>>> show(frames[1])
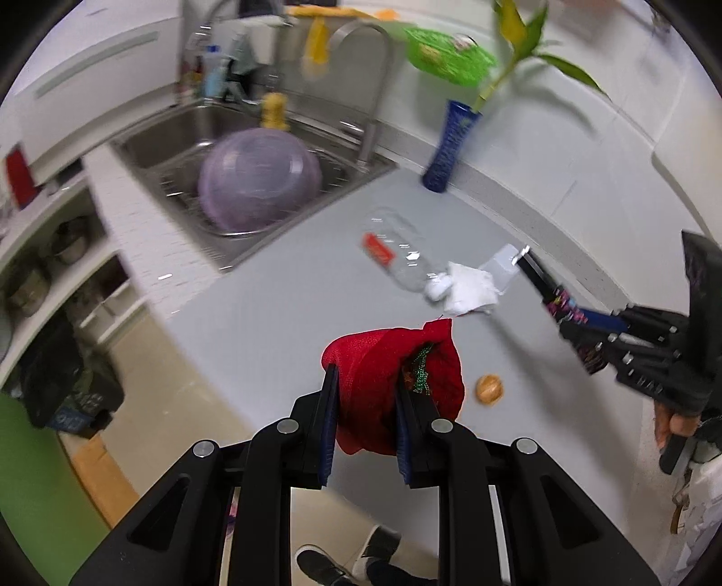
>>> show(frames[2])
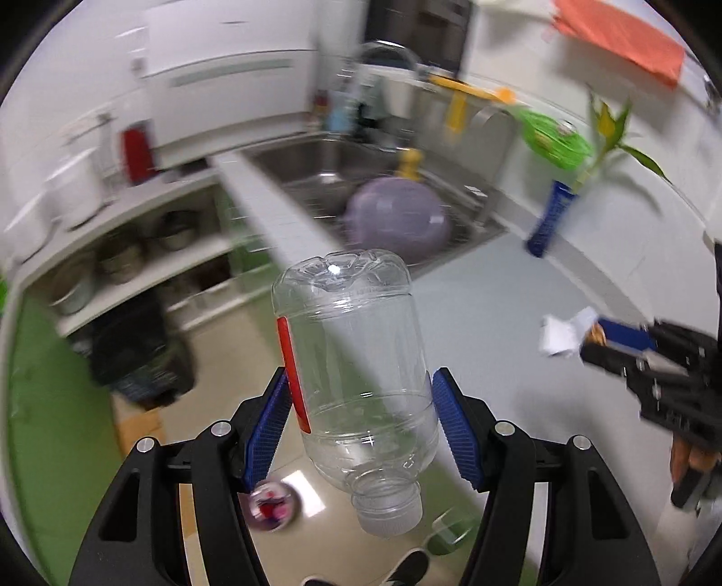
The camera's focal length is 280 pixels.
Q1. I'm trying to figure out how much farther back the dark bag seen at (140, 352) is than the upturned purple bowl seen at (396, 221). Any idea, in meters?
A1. 0.260

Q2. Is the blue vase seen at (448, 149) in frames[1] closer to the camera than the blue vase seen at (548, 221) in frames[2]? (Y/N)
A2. Y.

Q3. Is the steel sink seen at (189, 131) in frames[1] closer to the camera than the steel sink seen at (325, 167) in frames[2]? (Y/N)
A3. Y.

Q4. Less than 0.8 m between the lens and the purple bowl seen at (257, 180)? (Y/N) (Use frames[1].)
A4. Y.

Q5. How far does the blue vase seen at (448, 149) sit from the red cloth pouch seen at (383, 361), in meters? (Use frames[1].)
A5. 0.440

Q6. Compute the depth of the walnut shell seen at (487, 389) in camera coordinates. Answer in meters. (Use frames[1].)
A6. 0.268

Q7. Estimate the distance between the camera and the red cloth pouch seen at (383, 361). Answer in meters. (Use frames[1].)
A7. 0.108

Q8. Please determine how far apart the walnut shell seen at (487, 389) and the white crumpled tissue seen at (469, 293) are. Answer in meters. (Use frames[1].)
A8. 0.118

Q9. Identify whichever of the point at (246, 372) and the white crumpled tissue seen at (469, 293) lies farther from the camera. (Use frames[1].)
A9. white crumpled tissue seen at (469, 293)

